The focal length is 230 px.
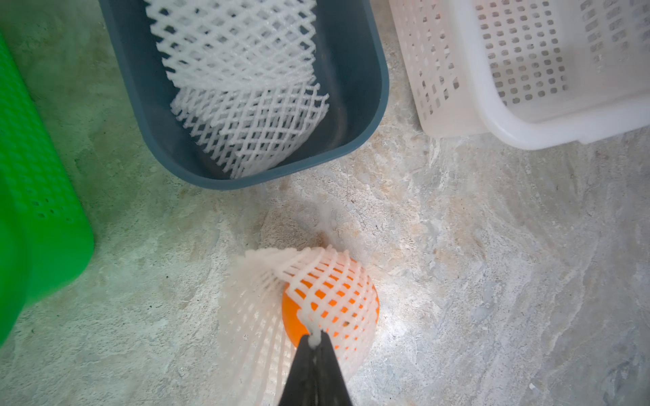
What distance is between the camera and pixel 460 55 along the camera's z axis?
0.127 meters

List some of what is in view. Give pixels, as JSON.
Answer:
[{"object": "white foam net", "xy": [327, 281]}]

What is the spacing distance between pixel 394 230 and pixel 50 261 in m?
0.251

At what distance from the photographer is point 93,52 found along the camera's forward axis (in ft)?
0.625

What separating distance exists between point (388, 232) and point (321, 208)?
2.74 inches

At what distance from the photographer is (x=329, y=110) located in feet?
0.696

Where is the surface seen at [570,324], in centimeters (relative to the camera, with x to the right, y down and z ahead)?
(27.6, 11.6, 24.5)

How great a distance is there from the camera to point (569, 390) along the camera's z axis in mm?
245

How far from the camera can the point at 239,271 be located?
0.642 feet

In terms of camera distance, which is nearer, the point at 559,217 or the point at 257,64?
the point at 257,64

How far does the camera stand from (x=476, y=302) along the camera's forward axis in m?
0.231

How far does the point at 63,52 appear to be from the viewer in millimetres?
188

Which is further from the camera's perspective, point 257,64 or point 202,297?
point 202,297

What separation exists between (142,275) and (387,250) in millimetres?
216

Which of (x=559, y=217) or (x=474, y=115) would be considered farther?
(x=559, y=217)

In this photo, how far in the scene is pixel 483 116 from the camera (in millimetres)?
122

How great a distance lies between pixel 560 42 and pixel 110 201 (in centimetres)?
45.2

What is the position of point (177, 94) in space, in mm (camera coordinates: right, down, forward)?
(-108, -83, 175)
